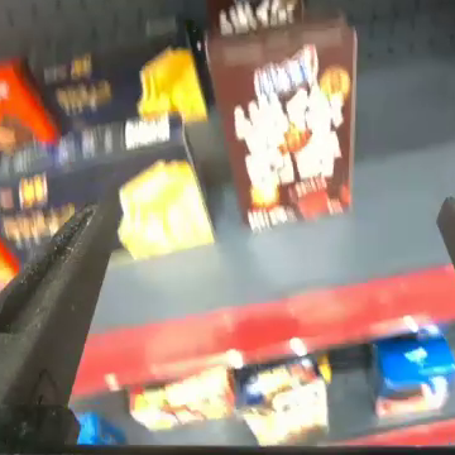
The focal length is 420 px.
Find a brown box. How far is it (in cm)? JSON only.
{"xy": [281, 68], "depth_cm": 25.4}
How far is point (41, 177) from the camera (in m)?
0.280
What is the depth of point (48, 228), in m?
0.312
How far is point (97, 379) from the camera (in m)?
0.317
